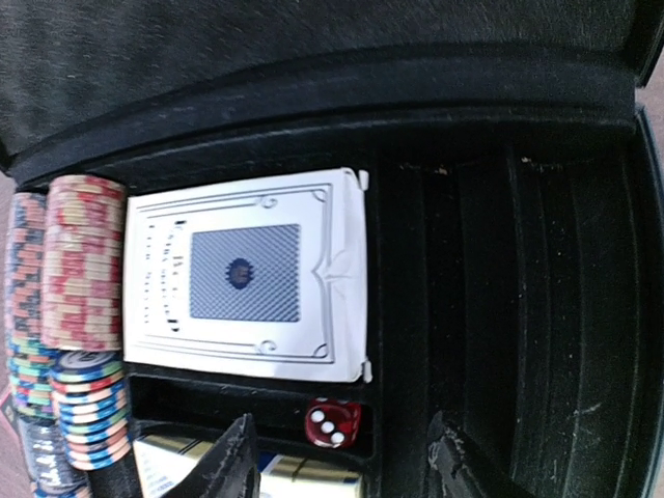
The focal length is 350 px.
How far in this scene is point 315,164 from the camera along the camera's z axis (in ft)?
0.358

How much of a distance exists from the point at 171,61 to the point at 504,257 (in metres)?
0.129

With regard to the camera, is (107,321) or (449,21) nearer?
(449,21)

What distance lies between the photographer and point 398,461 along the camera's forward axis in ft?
0.334

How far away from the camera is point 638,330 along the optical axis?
0.084 metres

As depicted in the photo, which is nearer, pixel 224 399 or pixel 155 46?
pixel 155 46

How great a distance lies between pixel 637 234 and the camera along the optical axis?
0.087m

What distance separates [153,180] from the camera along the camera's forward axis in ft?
0.410

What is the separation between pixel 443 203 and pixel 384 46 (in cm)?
5.7

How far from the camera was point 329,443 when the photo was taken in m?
0.102

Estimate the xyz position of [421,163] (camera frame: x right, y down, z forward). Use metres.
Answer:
(0.030, -0.029, 0.118)

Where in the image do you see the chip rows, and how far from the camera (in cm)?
(84, 260), 11.1 cm

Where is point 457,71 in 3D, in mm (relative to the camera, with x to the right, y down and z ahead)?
(35, -51, 90)

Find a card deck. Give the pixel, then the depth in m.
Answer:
(244,274), 0.105 m

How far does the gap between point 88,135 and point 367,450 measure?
6.28 inches

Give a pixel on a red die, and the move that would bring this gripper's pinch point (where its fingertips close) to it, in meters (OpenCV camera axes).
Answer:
(332, 423), offset (-0.003, 0.002, 0.011)

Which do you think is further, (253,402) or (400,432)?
(253,402)

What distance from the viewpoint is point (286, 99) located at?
0.101 meters

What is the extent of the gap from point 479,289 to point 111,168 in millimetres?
141

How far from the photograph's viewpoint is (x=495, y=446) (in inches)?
3.73
